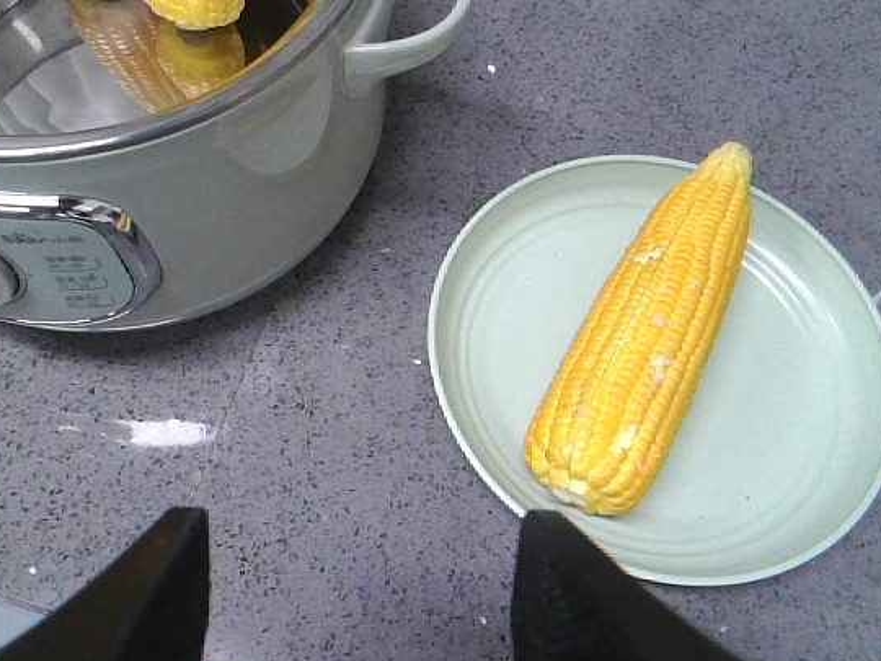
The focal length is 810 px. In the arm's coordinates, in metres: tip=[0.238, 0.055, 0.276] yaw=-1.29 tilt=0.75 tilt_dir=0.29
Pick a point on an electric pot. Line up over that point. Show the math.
Electric pot: pixel (30, 195)
Where the gripper would land: (363, 642)
Offset right in the image ≈ -0.109 m
Offset up in the image ≈ 0.128 m
Image right, in the arm's axes = (cos(yaw), sin(yaw)) = (cos(-1.29), sin(-1.29)) = (0.277, -0.961)
Image up, in the arm's axes = (-sin(yaw), cos(yaw)) = (0.961, 0.277)
Move = offset right × image right + offset up × image up = -0.109 × (0.277, -0.961) + 0.128 × (0.961, 0.277) = (0.093, 0.140) m
New position = tip + move = (0.238, 0.055) + (0.093, 0.140) = (0.331, 0.195) m
Distance to move = √(0.093² + 0.140²) = 0.168 m
Lined up before the move (within 0.02 m)? 0.168 ≥ 0.02, so no
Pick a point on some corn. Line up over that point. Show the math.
Corn: pixel (620, 392)
Where the gripper would land: (363, 642)
Offset right in the image ≈ 0.098 m
Offset up in the image ≈ 0.089 m
Image right, in the arm's axes = (cos(yaw), sin(yaw)) = (cos(-1.29), sin(-1.29)) = (0.277, -0.961)
Image up, in the arm's axes = (-sin(yaw), cos(yaw)) = (0.961, 0.277)
Move = offset right × image right + offset up × image up = 0.098 × (0.277, -0.961) + 0.089 × (0.961, 0.277) = (0.113, -0.070) m
New position = tip + move = (0.238, 0.055) + (0.113, -0.070) = (0.351, -0.015) m
Distance to move = √(0.113² + (-0.070)²) = 0.133 m
Lined up before the move (within 0.02 m)? 0.133 ≥ 0.02, so no
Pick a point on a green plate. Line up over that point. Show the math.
Green plate: pixel (780, 456)
Where the gripper would land: (363, 642)
Offset right in the image ≈ 0.175 m
Offset up in the image ≈ 0.077 m
Image right, in the arm's axes = (cos(yaw), sin(yaw)) = (cos(-1.29), sin(-1.29)) = (0.277, -0.961)
Image up, in the arm's axes = (-sin(yaw), cos(yaw)) = (0.961, 0.277)
Move = offset right × image right + offset up × image up = 0.175 × (0.277, -0.961) + 0.077 × (0.961, 0.277) = (0.122, -0.147) m
New position = tip + move = (0.238, 0.055) + (0.122, -0.147) = (0.360, -0.092) m
Distance to move = √(0.122² + (-0.147)²) = 0.191 m
Lined up before the move (within 0.02 m)? 0.191 ≥ 0.02, so no
